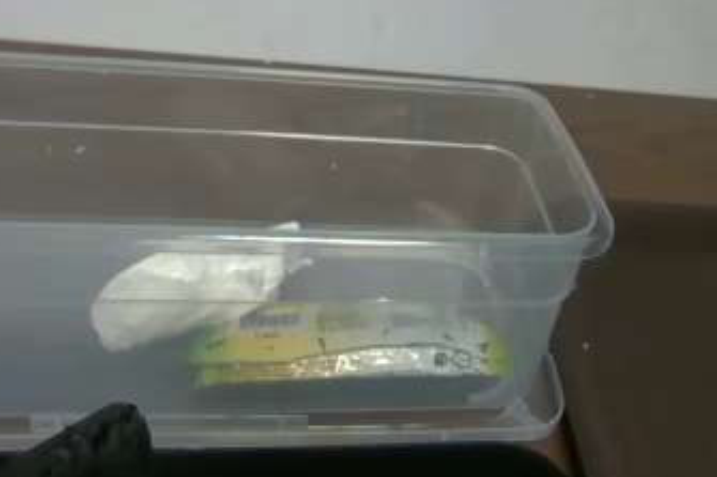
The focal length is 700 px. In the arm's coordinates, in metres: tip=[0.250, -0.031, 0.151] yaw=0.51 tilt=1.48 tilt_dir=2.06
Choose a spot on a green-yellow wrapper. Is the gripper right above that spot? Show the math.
Green-yellow wrapper: pixel (349, 351)
Going straight down, the gripper lands: below the picture
Error right in the picture ≈ -0.020 m
Error up in the picture ≈ 0.140 m
Picture right, in the arm's axes = (cos(yaw), sin(yaw)) = (cos(0.51), sin(0.51)) = (0.873, 0.488)
Picture up, in the arm's axes = (-sin(yaw), cos(yaw)) = (-0.488, 0.873)
Move = error right × picture right + error up × picture up = -0.020 × (0.873, 0.488) + 0.140 × (-0.488, 0.873) = (-0.086, 0.112) m
New position = tip + move = (0.250, -0.031) + (-0.086, 0.112) = (0.164, 0.081) m
Distance to move = √((-0.086)² + 0.112²) = 0.141 m
Lined up (within 0.02 m)? 0.141 ≥ 0.02, so no
